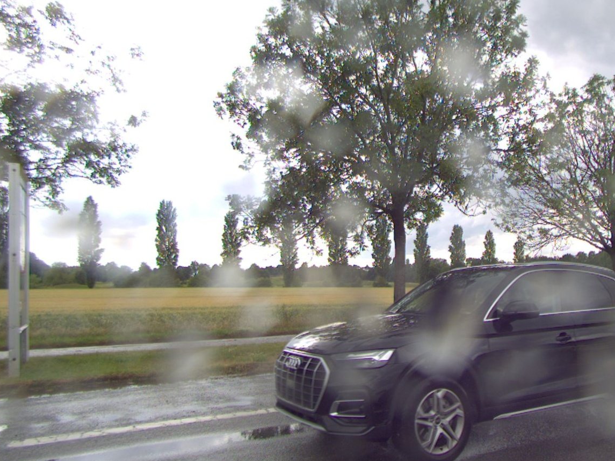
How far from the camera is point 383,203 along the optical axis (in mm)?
20622

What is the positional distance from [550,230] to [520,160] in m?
4.09

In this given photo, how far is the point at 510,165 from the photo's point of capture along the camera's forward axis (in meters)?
24.9

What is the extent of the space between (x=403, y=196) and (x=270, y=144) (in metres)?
5.80

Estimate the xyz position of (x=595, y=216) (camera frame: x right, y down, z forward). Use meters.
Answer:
(15.19, -0.74, 26.51)

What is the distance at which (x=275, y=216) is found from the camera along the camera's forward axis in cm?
1847

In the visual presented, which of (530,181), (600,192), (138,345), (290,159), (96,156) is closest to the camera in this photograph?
(138,345)

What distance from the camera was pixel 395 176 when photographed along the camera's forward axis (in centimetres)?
1732

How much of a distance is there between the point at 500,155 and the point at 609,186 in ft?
20.8

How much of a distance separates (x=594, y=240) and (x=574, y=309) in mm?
25282

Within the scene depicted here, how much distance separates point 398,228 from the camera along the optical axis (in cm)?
2046

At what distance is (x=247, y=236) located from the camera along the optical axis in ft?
59.4

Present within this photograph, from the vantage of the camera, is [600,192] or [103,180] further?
[600,192]

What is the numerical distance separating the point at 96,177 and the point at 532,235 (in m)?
20.6

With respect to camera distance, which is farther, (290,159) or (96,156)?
(290,159)

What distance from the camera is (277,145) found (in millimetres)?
16678

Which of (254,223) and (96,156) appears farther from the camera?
(254,223)

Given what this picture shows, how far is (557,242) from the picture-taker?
24.7 m

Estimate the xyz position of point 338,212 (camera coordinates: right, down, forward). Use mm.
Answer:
(1163, -629, 19675)

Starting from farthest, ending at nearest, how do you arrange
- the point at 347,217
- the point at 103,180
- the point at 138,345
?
the point at 347,217, the point at 103,180, the point at 138,345

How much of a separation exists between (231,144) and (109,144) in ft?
15.7

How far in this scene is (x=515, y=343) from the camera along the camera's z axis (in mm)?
4416

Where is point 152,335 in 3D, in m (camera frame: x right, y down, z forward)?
(-4.25, 2.80, 15.06)
